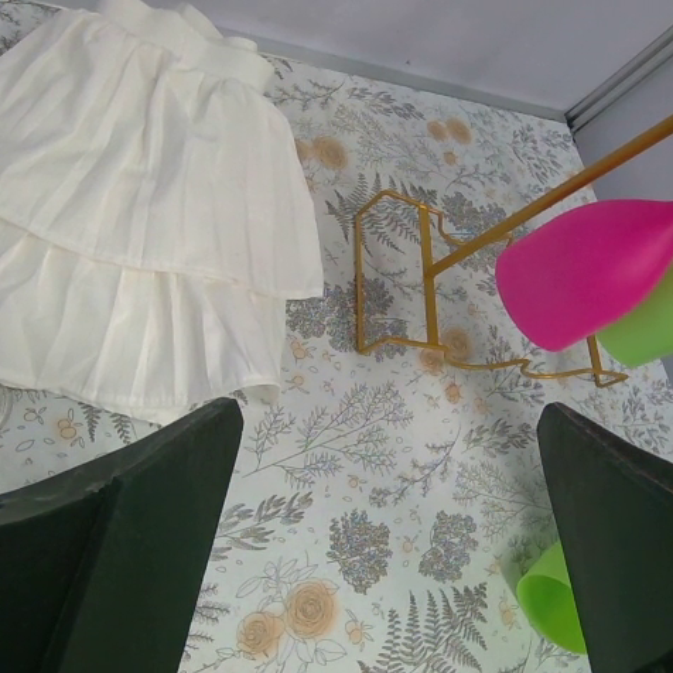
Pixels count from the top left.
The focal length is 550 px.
1. Suppose the image is cut in two down the middle and only the left piece is saved. Is the part of the white cloth @ <120, 154> in the saved piece?
yes
2. Would swinging the camera right bring the white cloth @ <120, 154> closer to the middle of the image?
no
